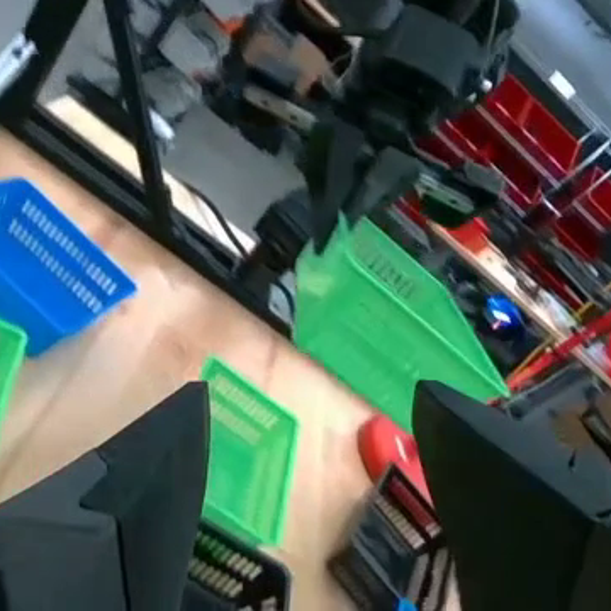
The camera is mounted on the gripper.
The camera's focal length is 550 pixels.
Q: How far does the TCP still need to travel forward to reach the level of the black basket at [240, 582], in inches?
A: The black basket at [240, 582]: 8.4 in.
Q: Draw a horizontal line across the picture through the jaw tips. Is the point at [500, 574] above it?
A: No.
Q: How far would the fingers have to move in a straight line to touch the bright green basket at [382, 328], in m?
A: Roughly 0.196 m.
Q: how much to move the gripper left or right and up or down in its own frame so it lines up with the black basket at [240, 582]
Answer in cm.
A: Shift 2.5 cm left and 27.8 cm down.
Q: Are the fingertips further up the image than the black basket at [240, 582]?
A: Yes.
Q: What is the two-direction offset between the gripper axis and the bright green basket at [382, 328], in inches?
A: Move 2.2 in right and 2.3 in down.
